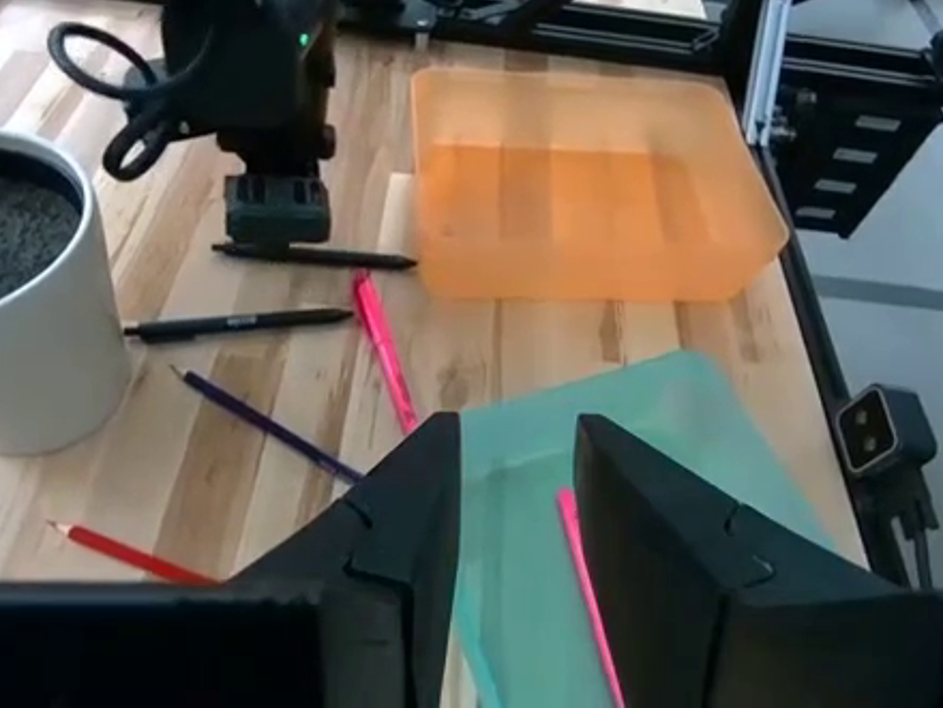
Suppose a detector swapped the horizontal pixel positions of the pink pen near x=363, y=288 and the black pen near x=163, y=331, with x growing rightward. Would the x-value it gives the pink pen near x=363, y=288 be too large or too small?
too small
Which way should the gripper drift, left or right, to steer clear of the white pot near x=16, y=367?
right
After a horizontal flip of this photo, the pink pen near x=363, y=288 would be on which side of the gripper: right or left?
right
